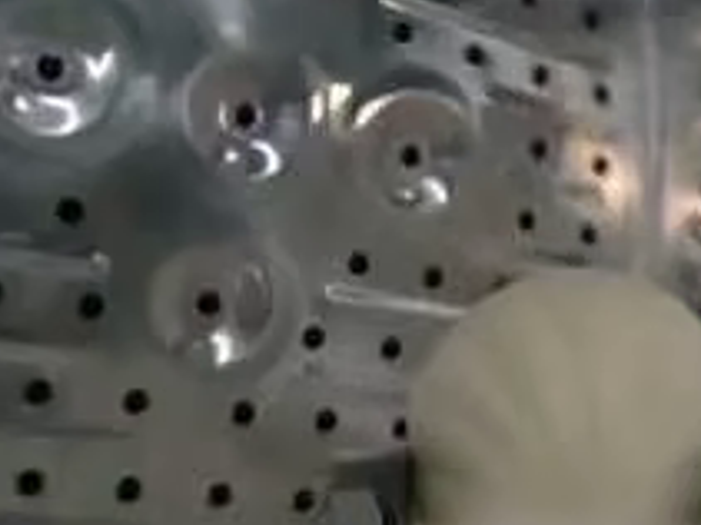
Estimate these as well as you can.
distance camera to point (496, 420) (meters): 0.22
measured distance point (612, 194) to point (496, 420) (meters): 0.14
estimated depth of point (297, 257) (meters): 0.31
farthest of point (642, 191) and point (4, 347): point (642, 191)
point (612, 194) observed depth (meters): 0.34
